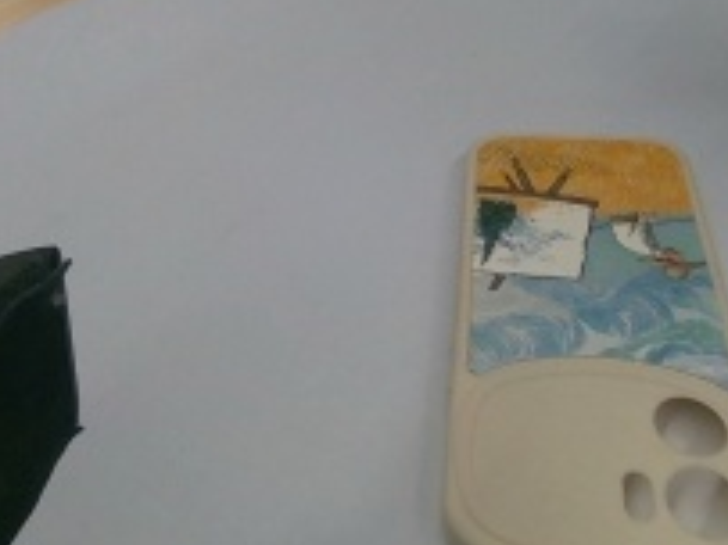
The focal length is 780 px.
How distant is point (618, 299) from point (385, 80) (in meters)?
0.163

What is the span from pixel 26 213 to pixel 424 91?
17.3 cm

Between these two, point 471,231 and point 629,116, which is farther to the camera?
point 629,116

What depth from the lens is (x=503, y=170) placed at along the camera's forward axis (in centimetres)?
28.0

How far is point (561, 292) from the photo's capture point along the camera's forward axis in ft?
0.780

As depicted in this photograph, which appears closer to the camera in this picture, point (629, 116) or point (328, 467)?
point (328, 467)

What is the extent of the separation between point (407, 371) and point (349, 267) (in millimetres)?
49

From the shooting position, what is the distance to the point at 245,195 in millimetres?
298

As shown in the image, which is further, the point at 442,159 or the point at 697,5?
the point at 697,5

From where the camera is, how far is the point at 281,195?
11.69 inches

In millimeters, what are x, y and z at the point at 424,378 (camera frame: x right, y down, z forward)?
(18, 31, 235)

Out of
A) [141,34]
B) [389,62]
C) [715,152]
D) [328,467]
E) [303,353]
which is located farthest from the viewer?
[141,34]

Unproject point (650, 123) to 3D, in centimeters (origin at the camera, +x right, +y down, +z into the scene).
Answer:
(11.7, -6.1, 31.5)

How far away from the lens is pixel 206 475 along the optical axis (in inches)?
8.48

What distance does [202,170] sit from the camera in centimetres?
31.0

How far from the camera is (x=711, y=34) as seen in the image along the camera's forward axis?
1.170 ft

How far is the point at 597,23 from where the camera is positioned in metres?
0.372

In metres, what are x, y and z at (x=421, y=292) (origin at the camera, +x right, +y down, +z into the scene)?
(0.019, 0.006, 0.258)

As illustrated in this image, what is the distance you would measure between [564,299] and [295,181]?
118 mm

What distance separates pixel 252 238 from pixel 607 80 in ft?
0.569

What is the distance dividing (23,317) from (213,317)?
0.581ft

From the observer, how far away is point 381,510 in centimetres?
20.6

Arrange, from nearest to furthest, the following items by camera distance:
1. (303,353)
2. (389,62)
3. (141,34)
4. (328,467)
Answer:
1. (328,467)
2. (303,353)
3. (389,62)
4. (141,34)
